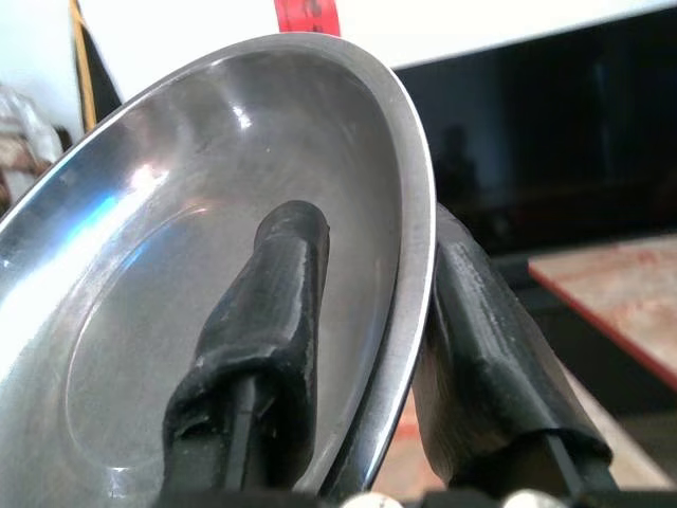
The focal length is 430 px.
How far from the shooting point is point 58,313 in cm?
18.4

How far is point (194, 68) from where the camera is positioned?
167mm

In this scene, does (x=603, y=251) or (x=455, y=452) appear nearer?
(x=455, y=452)

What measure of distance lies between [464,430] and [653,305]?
635 mm

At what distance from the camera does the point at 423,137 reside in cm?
8.5

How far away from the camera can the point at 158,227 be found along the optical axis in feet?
0.61

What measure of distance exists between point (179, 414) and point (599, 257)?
89.3 centimetres

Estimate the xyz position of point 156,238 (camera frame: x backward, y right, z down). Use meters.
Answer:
(-0.183, -0.076, -0.004)

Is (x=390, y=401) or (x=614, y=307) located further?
(x=614, y=307)

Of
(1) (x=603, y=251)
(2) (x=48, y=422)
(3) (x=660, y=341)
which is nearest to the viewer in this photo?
(2) (x=48, y=422)

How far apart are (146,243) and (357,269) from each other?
0.11 m

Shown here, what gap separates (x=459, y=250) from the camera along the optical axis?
0.07 metres

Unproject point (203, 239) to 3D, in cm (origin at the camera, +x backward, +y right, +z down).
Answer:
(-16.5, -5.0, -0.3)

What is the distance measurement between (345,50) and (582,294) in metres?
0.65

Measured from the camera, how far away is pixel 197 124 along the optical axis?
7.08 inches

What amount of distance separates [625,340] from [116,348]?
1.761 ft

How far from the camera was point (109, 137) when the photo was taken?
0.19 meters

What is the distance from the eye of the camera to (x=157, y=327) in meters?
0.15

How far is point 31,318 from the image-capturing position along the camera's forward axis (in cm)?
18.1

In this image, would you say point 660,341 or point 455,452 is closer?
point 455,452

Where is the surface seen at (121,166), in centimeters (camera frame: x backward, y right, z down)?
(-19.4, -9.6, -3.6)

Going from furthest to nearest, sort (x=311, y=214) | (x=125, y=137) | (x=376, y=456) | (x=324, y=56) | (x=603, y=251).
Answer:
(x=603, y=251) → (x=125, y=137) → (x=324, y=56) → (x=311, y=214) → (x=376, y=456)

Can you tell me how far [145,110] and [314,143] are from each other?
0.09 meters
